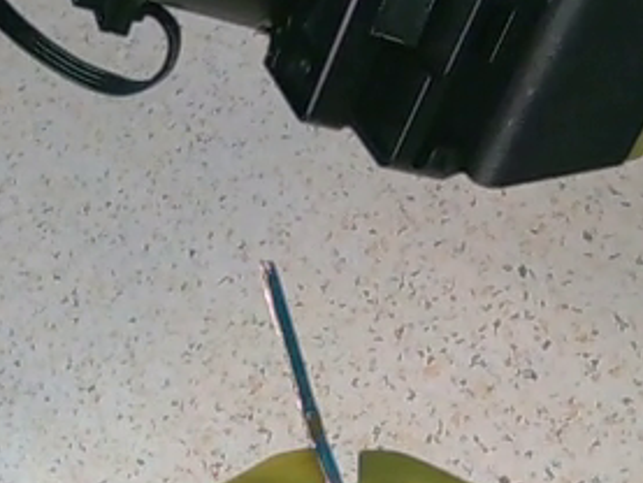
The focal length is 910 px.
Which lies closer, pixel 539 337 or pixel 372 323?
pixel 539 337

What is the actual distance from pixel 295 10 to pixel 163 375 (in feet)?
0.761

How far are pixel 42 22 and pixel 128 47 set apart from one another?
3.50 inches

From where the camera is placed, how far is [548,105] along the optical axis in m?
0.183

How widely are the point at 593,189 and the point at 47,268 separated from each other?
271 mm

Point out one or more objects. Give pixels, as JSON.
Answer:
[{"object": "key", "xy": [307, 400]}]

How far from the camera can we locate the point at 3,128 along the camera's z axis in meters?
0.527

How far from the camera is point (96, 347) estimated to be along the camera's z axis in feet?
1.386

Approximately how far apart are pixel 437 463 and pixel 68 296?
21.0 cm

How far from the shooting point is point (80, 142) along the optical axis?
0.488 m

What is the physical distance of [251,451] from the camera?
360mm

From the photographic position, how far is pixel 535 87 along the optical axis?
0.181 metres

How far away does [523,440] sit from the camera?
1.020ft

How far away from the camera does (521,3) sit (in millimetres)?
176

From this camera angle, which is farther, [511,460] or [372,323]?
[372,323]

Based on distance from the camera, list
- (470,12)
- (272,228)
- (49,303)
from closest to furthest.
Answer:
(470,12) < (272,228) < (49,303)

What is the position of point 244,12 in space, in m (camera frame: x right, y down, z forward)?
(-0.017, -0.051, 0.201)

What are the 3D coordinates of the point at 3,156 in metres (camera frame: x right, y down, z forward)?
(-0.181, -0.049, 0.516)
